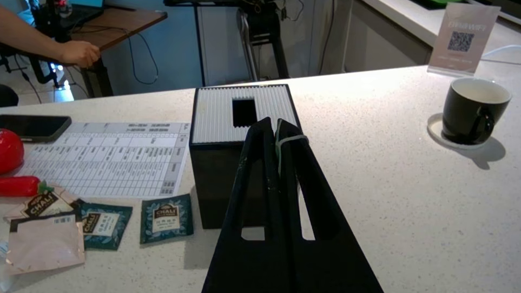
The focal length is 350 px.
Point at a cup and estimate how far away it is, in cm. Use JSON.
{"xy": [477, 98], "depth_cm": 60.7}
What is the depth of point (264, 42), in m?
1.618
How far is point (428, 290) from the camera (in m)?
0.409
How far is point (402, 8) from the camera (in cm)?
122.5
